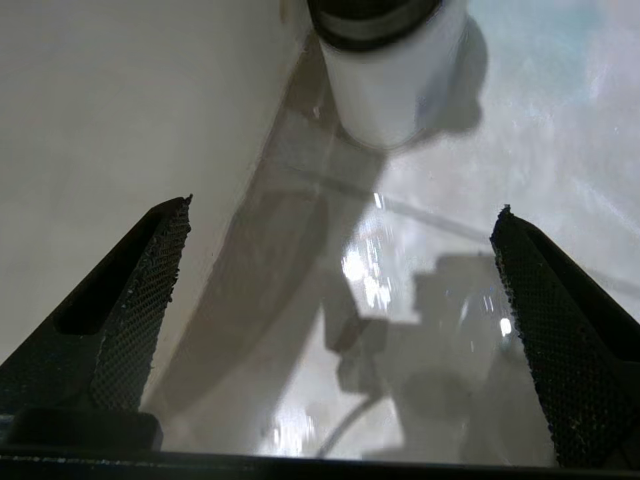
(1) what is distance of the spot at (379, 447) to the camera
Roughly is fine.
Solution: 281 mm
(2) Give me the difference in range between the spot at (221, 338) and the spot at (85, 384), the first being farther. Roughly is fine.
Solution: 243 mm
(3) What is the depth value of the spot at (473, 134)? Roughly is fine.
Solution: 290 mm
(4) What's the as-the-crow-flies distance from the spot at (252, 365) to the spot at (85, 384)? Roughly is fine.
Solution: 247 mm
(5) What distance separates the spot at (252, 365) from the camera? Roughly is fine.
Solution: 300 mm
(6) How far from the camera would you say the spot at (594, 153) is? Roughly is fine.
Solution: 279 mm
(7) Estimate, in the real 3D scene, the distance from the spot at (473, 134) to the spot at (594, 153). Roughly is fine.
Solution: 75 mm
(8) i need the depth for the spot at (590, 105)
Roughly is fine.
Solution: 281 mm
